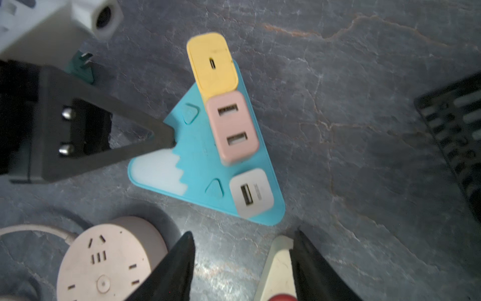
**Question:** Say the move that gets the fingers lined up with the pink plug near (233, 128). [millimeters]
**Answer:** left by 5 and up by 53

**Question:** Could you estimate how far the teal triangular plastic socket near (198, 145) is from the fingertips of the gripper? [millimeters]
**Answer:** 77

**Question:** What is the lateral distance, with direction, from the gripper tips to the yellow plug near (211, 65)? [millimeters]
**Answer:** left by 20

**Question:** What advance is still needed to bring the fingertips level with the yellow plug near (211, 65)? [millimeters]
**Answer:** 60

**Question:** how far forward must the claw go to be level with the pink plug near (233, 128)
[millimeters]
**Answer:** 32

